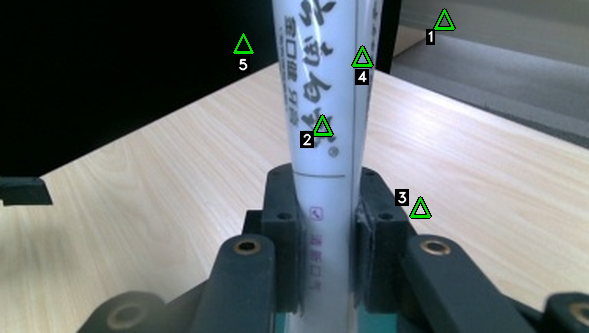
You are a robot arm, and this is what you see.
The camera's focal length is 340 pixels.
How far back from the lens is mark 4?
Looks like 66 mm.
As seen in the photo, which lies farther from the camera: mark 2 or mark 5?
Mark 5 lies farther out.
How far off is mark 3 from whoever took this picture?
296 mm from the camera.
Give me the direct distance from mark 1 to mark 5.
~1031 mm
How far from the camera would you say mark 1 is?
I'd say 1448 mm.
